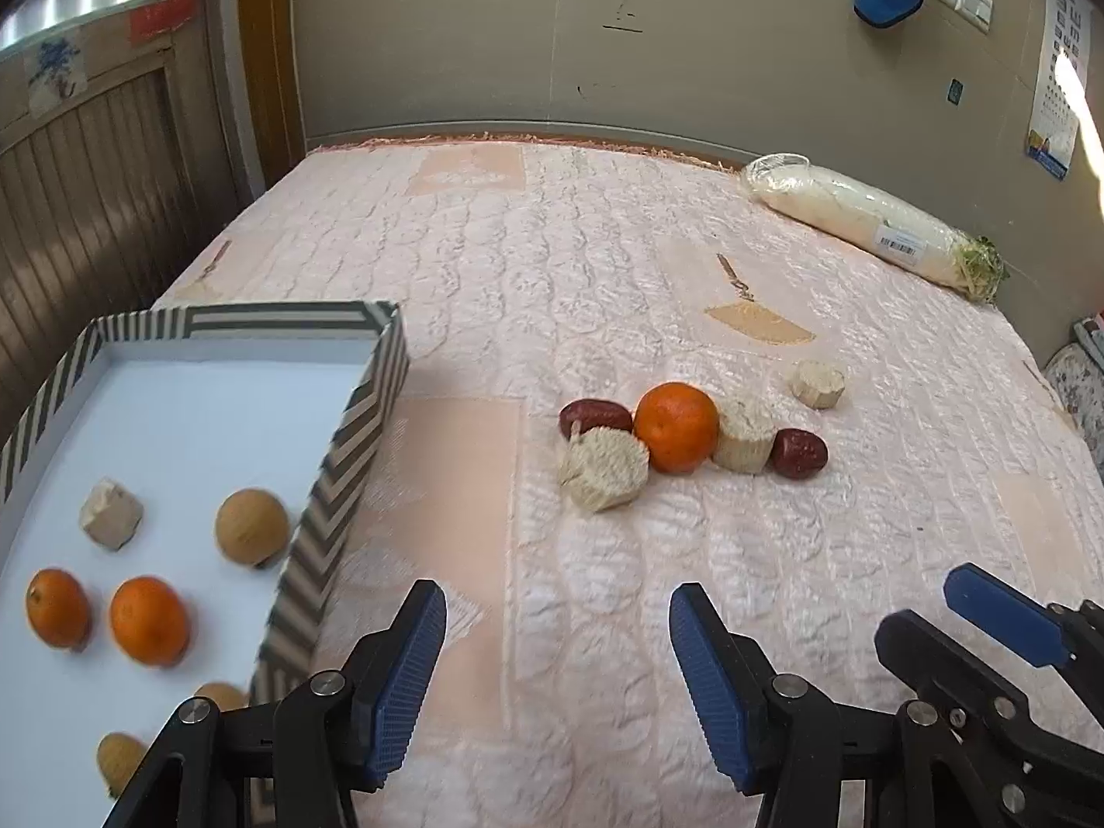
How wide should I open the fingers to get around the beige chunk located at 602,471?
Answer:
approximately 3.2 cm
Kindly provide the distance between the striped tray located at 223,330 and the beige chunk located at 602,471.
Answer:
approximately 19.9 cm
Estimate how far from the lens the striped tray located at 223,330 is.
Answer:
approximately 19.1 cm
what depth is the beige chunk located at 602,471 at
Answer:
approximately 16.7 cm
